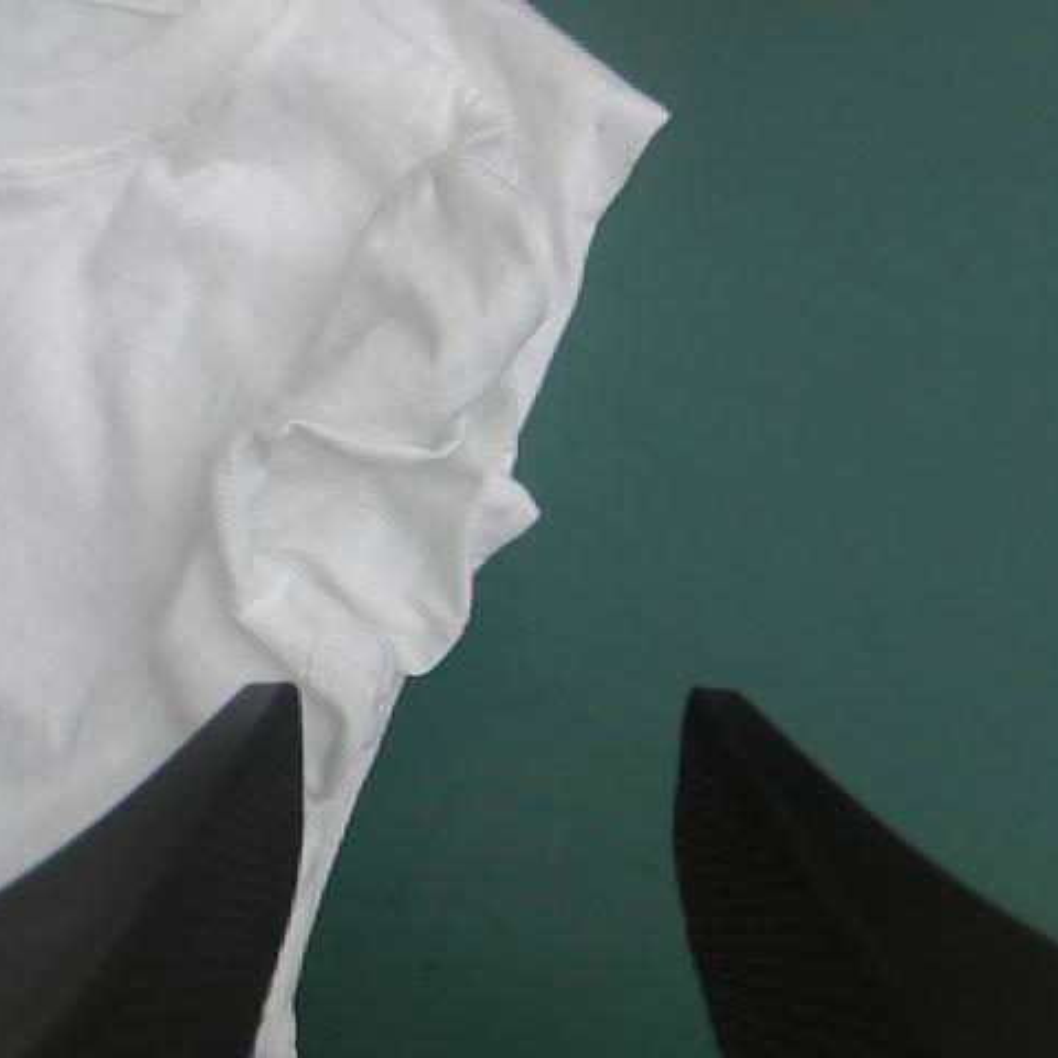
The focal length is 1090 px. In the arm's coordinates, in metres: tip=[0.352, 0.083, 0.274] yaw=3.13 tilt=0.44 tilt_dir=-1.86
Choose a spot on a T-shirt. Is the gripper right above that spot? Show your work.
T-shirt: pixel (375, 508)
Where the gripper would land: (399, 631)
Error right in the image: about -0.006 m
Error up in the image: about 0.034 m
Image right, in the arm's axes = (cos(yaw), sin(yaw)) = (cos(3.13), sin(3.13)) = (-1.000, 0.012)
Image up, in the arm's axes = (-sin(yaw), cos(yaw)) = (-0.012, -1.000)
Move = error right * image right + error up * image up = -0.006 * (-1.000, 0.012) + 0.034 * (-0.012, -1.000) = (0.006, -0.034) m
Target = tip + move = (0.352, 0.083) + (0.006, -0.034) = (0.358, 0.049) m
Distance to move = sqrt(0.006^2 + (-0.034)^2) = 0.035 m
Lined up (within 0.02 m)? 0.035 >= 0.02, so no
